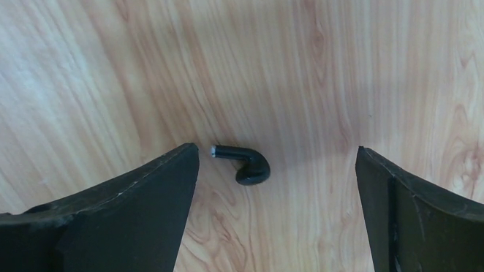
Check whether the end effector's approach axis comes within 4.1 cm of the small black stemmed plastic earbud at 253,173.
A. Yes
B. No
A
